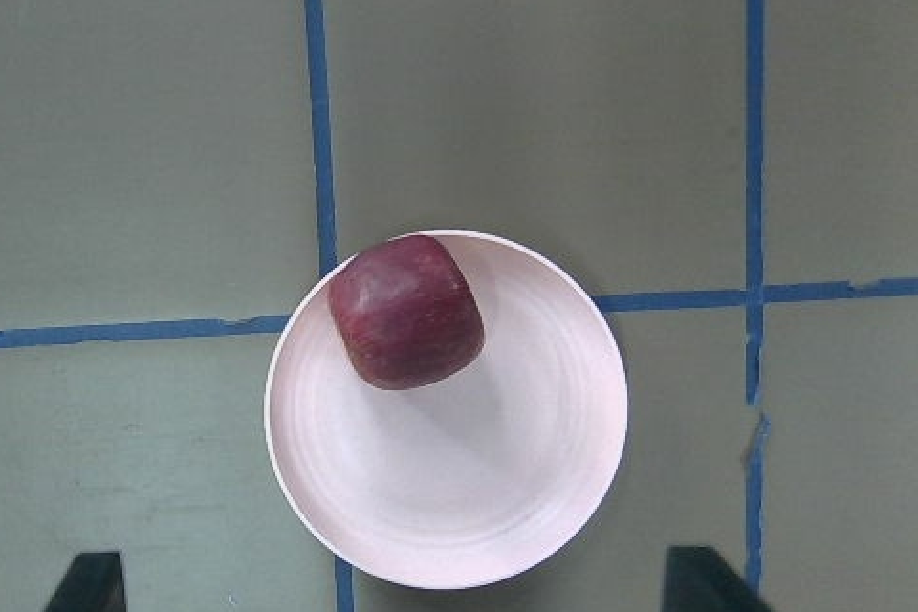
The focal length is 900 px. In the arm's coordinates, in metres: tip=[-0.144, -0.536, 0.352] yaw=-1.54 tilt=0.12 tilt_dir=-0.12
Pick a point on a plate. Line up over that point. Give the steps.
Plate: pixel (446, 484)
Going straight down, the gripper lands at: (351, 374)
Gap right in the picture ≈ 0.054 m
Gap up in the picture ≈ -0.065 m
Picture right, in the arm's axes = (cos(yaw), sin(yaw)) = (cos(-1.54), sin(-1.54)) = (0.031, -1.000)
Picture up, in the arm's axes = (-sin(yaw), cos(yaw)) = (1.000, 0.031)
Move = gap right * picture right + gap up * picture up = 0.054 * (0.031, -1.000) + (-0.065) * (1.000, 0.031) = (-0.063, -0.056) m
Target = tip + move = (-0.144, -0.536) + (-0.063, -0.056) = (-0.207, -0.592) m
Distance to move = sqrt((-0.063)^2 + (-0.056)^2) = 0.084 m
Lined up before the move (within 0.02 m)? 0.084 >= 0.02, so no
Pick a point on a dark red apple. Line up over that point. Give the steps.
Dark red apple: pixel (402, 303)
Going straight down, the gripper lands at: (351, 374)
Gap right in the picture ≈ 0.023 m
Gap up in the picture ≈ 0.041 m
Picture right, in the arm's axes = (cos(yaw), sin(yaw)) = (cos(-1.54), sin(-1.54)) = (0.031, -1.000)
Picture up, in the arm's axes = (-sin(yaw), cos(yaw)) = (1.000, 0.031)
Move = gap right * picture right + gap up * picture up = 0.023 * (0.031, -1.000) + 0.041 * (1.000, 0.031) = (0.042, -0.022) m
Target = tip + move = (-0.144, -0.536) + (0.042, -0.022) = (-0.102, -0.558) m
Distance to move = sqrt(0.042^2 + (-0.022)^2) = 0.047 m
Lined up before the move (within 0.02 m)? 0.047 >= 0.02, so no
